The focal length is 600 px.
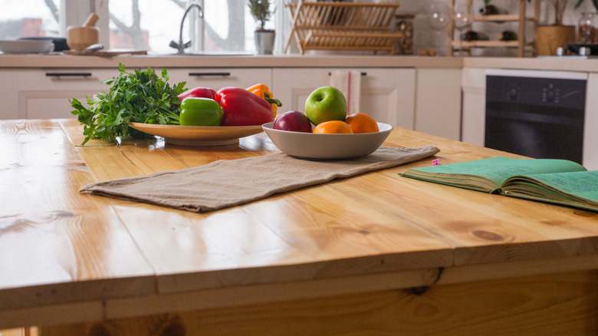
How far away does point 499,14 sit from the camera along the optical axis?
368 cm

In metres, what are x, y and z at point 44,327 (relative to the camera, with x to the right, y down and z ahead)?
(-0.28, 0.18, 0.67)

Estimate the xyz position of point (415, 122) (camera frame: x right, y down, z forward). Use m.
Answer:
(0.70, -0.27, 3.60)

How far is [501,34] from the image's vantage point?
364 cm

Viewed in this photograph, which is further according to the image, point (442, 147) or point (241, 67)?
point (241, 67)

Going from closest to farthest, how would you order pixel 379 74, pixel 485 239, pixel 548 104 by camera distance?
pixel 485 239 → pixel 548 104 → pixel 379 74

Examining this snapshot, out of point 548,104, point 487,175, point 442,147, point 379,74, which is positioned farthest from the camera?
point 379,74

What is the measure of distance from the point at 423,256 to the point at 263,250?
0.53 ft

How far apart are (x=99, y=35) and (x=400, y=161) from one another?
8.83 ft

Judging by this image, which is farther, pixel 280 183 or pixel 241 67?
pixel 241 67

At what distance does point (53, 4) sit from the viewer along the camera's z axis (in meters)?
3.62

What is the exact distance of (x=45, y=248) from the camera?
1.95ft

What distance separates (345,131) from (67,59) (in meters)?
2.27

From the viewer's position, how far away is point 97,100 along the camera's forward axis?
4.52 ft

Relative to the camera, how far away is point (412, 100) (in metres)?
3.55

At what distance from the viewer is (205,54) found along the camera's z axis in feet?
12.4

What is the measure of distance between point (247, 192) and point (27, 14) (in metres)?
3.26

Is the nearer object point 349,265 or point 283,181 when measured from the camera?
point 349,265

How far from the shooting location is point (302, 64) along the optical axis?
333 cm

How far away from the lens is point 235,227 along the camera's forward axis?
2.26 ft

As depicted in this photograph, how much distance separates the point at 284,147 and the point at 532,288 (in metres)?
0.54

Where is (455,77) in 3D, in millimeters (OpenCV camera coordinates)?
(937, -543, 3584)

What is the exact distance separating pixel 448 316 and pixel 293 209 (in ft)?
0.76
